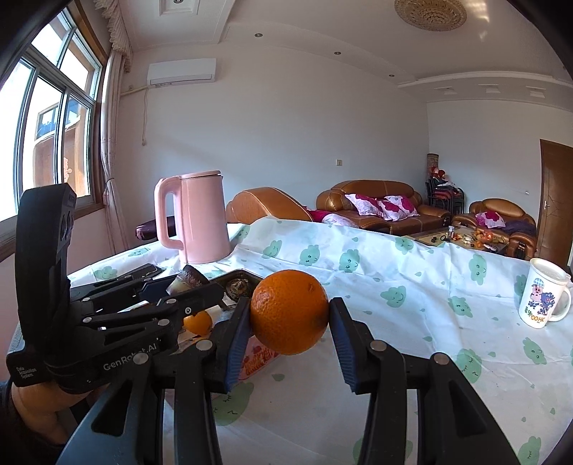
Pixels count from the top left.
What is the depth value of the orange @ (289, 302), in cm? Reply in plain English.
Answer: The orange @ (289, 302) sits 10.4 cm from the camera.
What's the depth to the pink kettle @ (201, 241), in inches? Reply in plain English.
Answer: In camera coordinates, the pink kettle @ (201, 241) has a depth of 19.2 in.
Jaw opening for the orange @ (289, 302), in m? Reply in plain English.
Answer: Width-wise, the orange @ (289, 302) comes in at 0.040 m.
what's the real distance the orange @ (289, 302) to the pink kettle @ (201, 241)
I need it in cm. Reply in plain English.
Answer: A string stretched from the orange @ (289, 302) to the pink kettle @ (201, 241) would measure 43.7 cm.
